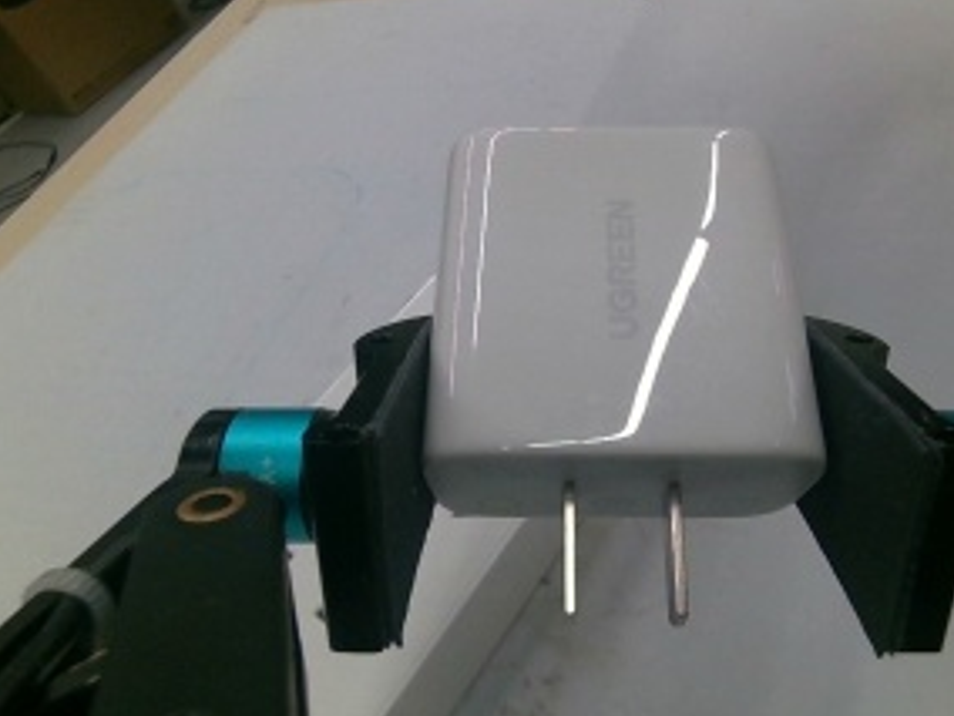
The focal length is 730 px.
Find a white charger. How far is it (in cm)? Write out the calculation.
Pixel: (623, 384)
Opposite edges: (431, 374), (811, 374)
Span in the image = 811 - 431 = 380 px
Actual span ≈ 4.1 cm
Distance from the camera = focal length × actual span / span in the image = 730 × 4.1 / 380 = 7.9 cm
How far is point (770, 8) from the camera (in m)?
0.374
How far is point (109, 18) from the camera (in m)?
2.174
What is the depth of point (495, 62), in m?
0.406
